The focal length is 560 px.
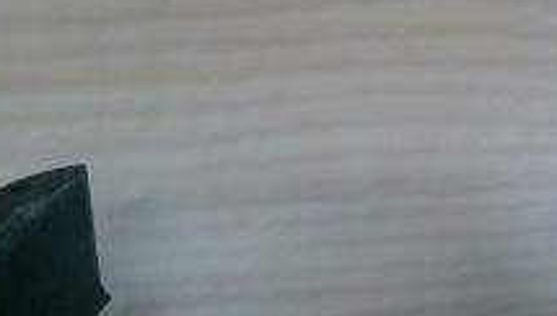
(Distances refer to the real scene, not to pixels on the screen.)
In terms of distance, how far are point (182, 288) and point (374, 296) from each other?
0.124 ft

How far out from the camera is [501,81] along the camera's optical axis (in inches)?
5.49

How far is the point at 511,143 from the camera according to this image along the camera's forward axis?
5.10 inches

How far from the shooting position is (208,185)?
0.405 feet

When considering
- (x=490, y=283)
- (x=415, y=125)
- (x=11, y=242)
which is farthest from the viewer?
(x=415, y=125)

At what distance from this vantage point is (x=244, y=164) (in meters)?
0.126

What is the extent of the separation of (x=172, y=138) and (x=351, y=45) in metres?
0.052

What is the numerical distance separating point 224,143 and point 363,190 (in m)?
0.033

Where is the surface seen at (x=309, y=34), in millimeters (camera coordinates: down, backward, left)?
(-32, -147, -8)

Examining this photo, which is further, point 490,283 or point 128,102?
point 128,102

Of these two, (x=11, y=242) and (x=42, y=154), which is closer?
(x=11, y=242)

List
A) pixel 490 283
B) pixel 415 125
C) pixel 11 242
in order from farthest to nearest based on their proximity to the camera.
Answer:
pixel 415 125
pixel 490 283
pixel 11 242

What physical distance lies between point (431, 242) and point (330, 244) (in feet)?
0.070

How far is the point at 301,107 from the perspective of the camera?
0.441 ft

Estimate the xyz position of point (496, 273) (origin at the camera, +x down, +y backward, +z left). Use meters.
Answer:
(0.024, -0.113, -0.045)

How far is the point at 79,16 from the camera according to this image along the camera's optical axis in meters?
0.148

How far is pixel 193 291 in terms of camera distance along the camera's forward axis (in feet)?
0.364

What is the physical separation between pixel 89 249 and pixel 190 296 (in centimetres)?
2.9

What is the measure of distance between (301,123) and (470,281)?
51 mm

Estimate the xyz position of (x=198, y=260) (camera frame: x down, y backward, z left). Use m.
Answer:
(0.021, -0.115, 0.016)

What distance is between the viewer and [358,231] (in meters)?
0.118

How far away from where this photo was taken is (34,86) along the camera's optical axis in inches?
5.37

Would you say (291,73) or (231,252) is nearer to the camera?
(231,252)
